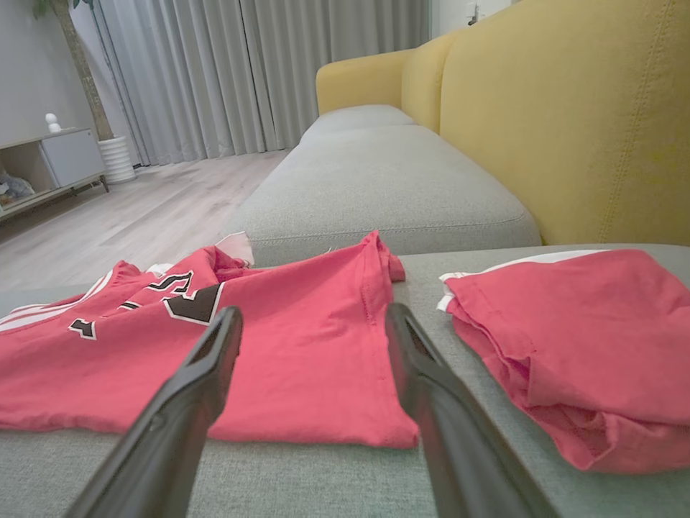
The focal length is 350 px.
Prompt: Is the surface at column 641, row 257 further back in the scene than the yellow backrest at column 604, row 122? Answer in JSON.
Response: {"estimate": false}

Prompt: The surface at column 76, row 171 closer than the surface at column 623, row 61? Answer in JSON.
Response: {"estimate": false}

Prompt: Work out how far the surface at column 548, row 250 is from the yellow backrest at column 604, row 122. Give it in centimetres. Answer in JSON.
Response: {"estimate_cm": 21.8}

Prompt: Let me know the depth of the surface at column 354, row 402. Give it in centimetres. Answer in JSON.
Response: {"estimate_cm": 19.8}

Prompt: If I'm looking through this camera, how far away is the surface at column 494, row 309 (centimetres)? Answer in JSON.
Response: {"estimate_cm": 22.9}

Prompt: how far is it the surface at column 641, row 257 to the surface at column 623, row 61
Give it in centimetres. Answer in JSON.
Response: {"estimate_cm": 33.1}

